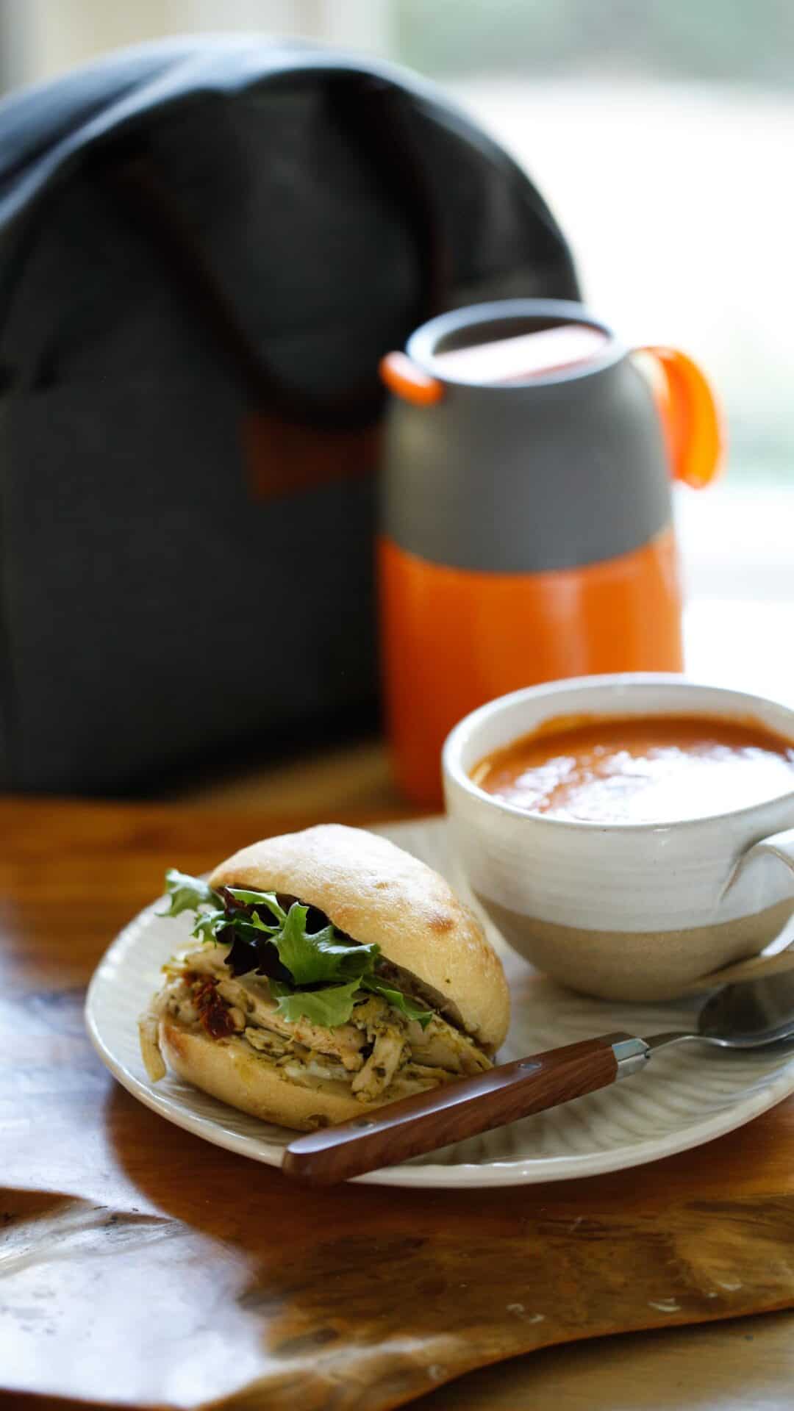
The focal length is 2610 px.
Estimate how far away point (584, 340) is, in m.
0.96
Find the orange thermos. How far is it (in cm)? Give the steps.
Pixel: (527, 511)
Opposite edges: (430, 803), (591, 317)
Size in the image = sqrt((591 - 430)**2 + (803 - 317)**2) = 512 px
Actual size ~ 18.4 cm
Distance = focal length * actual size / size in the image = 2610 * 18.4 / 512 = 93.8 cm
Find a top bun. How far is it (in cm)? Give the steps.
Pixel: (384, 913)
Opposite edges: (266, 840), (509, 1001)
Size in the image = sqrt((509 - 266)**2 + (1001 - 840)**2) = 291 px
Actual size ~ 8.4 cm
Distance = focal length * actual size / size in the image = 2610 * 8.4 / 291 = 75.3 cm
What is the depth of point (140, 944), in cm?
84.0
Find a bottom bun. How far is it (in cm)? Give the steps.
Pixel: (257, 1082)
Opposite edges: (162, 1043), (356, 1116)
Size in the image = sqrt((356 - 162)**2 + (1116 - 1043)**2) = 207 px
Actual size ~ 5.9 cm
Distance = focal length * actual size / size in the image = 2610 * 5.9 / 207 = 74.4 cm
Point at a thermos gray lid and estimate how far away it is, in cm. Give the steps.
Pixel: (526, 455)
Opposite edges: (384, 458), (664, 452)
Size in the image = sqrt((664 - 384)**2 + (458 - 452)**2) = 280 px
Actual size ~ 9.9 cm
Distance = focal length * actual size / size in the image = 2610 * 9.9 / 280 = 92.3 cm
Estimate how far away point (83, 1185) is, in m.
0.75
